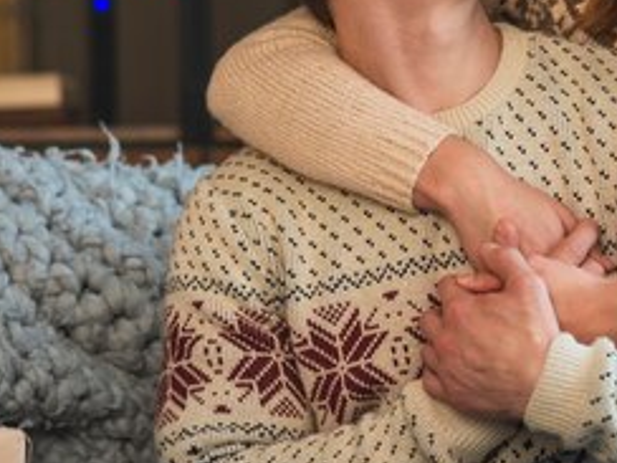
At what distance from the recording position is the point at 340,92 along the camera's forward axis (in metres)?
1.92

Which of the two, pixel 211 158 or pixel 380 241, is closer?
pixel 380 241

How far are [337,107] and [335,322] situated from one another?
181 millimetres

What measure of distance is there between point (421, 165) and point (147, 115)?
2.56 m

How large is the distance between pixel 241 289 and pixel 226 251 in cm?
4

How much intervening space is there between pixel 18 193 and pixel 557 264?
2.04 feet

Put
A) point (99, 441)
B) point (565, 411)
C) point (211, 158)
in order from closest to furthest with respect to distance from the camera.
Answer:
point (565, 411), point (99, 441), point (211, 158)

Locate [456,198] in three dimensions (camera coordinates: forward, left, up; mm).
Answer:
(1818, -119, 26)

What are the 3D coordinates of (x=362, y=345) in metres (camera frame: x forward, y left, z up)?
(1.88, -0.04, -0.09)

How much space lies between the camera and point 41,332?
81.9 inches

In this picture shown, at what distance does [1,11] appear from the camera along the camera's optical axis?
4306 mm

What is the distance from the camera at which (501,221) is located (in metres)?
1.80

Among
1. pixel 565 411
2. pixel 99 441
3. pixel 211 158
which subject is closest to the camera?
pixel 565 411

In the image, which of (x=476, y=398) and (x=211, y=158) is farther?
(x=211, y=158)

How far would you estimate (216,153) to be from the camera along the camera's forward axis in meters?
3.57

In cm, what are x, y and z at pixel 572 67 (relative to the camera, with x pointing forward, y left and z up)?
(199, -23, 14)

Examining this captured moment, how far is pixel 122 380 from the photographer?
2.11 metres

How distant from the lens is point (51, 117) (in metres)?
3.63

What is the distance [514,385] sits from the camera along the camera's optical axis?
1.71 m

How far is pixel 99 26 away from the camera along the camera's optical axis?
410 cm

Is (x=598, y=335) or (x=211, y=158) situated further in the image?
(x=211, y=158)

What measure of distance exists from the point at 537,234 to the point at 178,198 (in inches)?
20.9

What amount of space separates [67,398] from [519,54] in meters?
0.51
